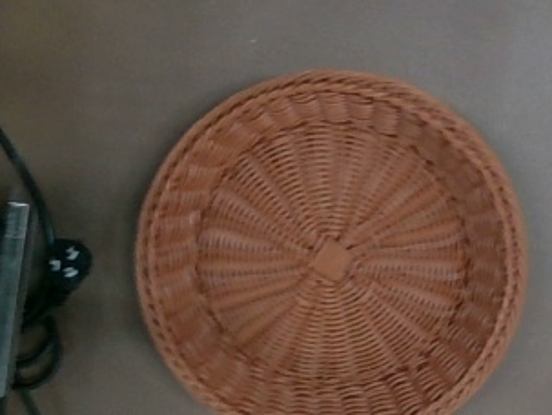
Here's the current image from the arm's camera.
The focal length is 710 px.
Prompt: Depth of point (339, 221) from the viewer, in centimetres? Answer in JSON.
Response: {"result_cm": 55.9}

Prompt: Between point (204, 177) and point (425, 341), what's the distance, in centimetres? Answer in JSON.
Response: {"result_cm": 22.0}

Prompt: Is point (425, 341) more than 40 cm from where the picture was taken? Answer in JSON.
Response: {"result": true}

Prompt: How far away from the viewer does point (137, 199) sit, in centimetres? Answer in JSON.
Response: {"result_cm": 59.0}

